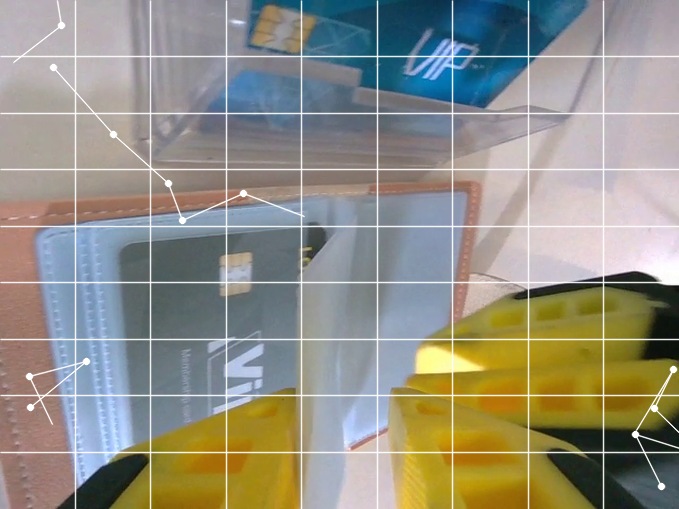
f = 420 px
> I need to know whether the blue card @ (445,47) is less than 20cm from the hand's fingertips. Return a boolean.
true
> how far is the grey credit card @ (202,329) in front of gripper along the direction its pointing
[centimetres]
Approximately 2.1cm.
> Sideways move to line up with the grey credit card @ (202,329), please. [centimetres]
I'd say 3.8cm left.
